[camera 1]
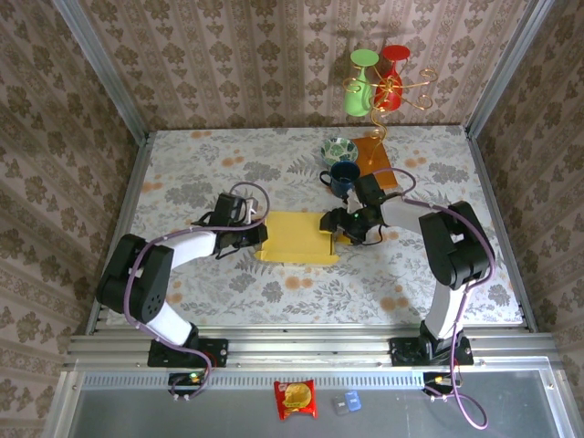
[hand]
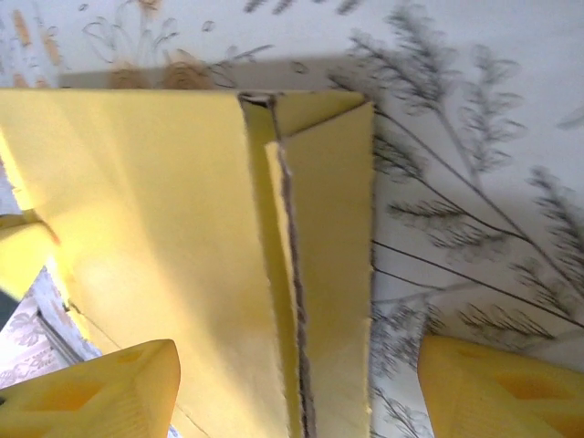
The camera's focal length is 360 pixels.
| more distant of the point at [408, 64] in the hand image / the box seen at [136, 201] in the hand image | The box seen at [136, 201] in the hand image. |
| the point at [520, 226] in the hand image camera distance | 6.9 cm. |
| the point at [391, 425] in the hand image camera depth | 11.4 cm. |
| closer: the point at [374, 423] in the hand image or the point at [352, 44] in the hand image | The point at [352, 44] in the hand image. |
